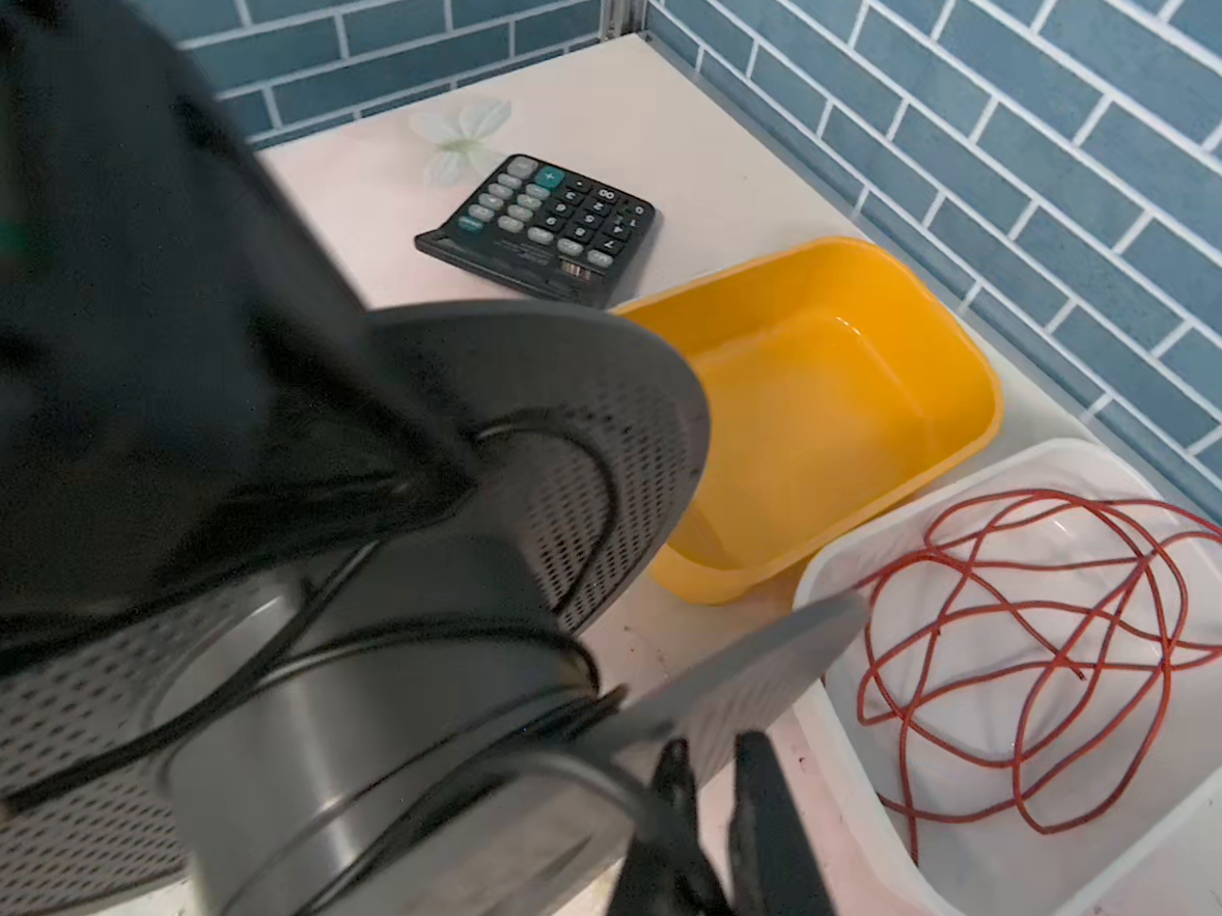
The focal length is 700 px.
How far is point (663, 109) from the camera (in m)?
0.62
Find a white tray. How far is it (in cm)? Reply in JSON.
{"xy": [1005, 880], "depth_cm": 32.8}
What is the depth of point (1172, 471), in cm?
52.1
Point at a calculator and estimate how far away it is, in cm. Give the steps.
Pixel: (549, 231)
Opposite edges: (466, 199), (632, 264)
Span in pixels = sqrt((632 - 466)^2 + (264 - 199)^2) = 178 px
Actual span: about 12.2 cm
Depth = focal length * actual span / span in pixels = 700 * 12.2 / 178 = 48.0 cm
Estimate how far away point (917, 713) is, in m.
0.37
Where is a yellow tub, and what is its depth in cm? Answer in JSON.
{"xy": [853, 391], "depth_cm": 48.0}
